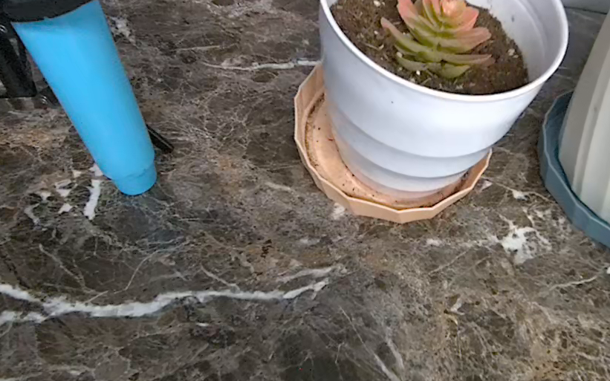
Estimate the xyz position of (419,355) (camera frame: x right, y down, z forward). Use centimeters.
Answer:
(6.4, 8.4, 26.8)

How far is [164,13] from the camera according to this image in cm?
40.8

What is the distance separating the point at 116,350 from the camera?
27.4cm

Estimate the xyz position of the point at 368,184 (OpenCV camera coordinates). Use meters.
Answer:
(0.040, -0.004, 0.302)

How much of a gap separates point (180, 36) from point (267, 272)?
19.5 centimetres

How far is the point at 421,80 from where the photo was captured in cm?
25.1

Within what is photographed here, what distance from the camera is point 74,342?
27.6 cm

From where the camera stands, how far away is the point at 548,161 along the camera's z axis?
12.35 inches

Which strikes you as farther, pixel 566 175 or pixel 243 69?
pixel 243 69

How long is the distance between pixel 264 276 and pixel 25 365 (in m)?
0.12

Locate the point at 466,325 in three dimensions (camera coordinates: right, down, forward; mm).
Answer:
(94, 72, 276)

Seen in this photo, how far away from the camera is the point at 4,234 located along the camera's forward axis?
1.012 feet

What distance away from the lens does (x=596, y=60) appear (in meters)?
0.26

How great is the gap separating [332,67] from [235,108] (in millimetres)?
126

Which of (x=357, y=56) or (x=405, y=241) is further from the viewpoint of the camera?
(x=405, y=241)

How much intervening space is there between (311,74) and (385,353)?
0.595ft

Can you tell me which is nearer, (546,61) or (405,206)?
(546,61)

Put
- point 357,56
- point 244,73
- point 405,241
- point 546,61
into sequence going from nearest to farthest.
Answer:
point 357,56 < point 546,61 < point 405,241 < point 244,73

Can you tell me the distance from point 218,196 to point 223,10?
16.5 cm

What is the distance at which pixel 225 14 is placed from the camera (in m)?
0.41

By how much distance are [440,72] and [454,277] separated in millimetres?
115

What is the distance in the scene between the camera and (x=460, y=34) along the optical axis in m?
0.26

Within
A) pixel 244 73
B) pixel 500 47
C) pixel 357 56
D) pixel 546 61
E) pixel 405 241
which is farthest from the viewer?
pixel 244 73
